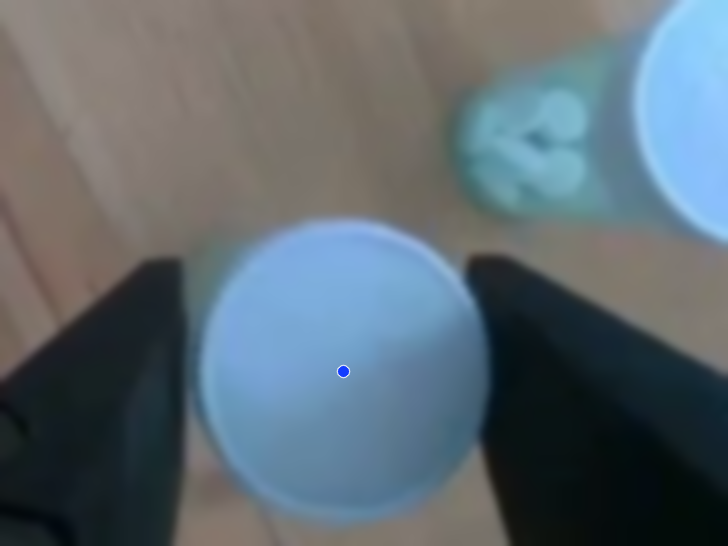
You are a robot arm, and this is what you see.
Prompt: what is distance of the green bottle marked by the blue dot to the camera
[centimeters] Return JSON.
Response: {"value_cm": 9.2}

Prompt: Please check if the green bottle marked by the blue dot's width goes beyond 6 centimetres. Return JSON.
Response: {"value": false}

